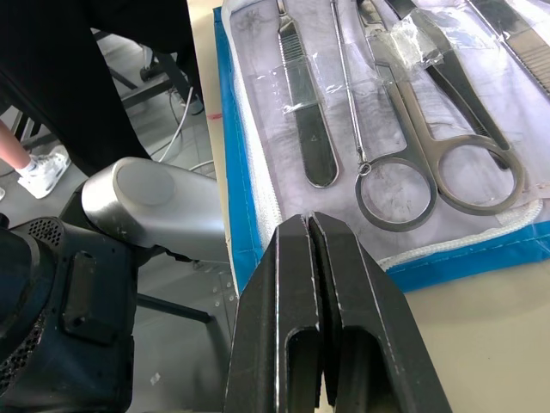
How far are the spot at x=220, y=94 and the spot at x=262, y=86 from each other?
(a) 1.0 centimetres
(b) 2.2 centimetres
(b) 2.2 centimetres
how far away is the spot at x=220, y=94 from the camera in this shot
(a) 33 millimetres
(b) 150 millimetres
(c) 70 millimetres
(b) 150 millimetres
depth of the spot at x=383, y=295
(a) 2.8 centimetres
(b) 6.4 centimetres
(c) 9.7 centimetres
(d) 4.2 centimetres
(b) 6.4 centimetres
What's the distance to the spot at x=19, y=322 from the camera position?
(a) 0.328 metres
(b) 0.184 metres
(b) 0.184 metres
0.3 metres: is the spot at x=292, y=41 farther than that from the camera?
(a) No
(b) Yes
(a) No
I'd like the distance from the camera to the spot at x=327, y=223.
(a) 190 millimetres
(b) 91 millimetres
(b) 91 millimetres
